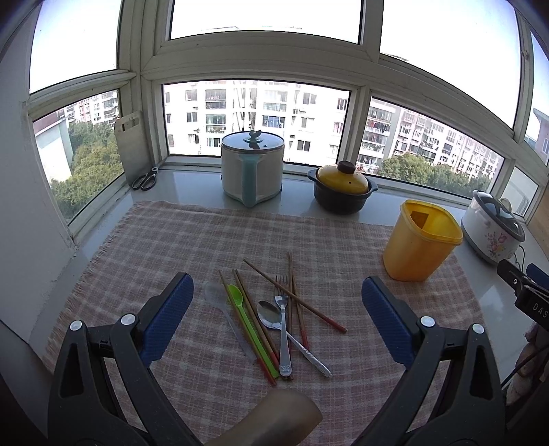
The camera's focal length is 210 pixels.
nearer to lens (the spot at (144, 71) / the spot at (385, 163)): The spot at (144, 71)
measured depth of the spot at (324, 318): 31.2 cm
excess range of the spot at (137, 74) relative to the spot at (176, 362): 22.6 cm
depth to the spot at (349, 282): 38.0 cm
camera range to the spot at (333, 312): 32.9 cm
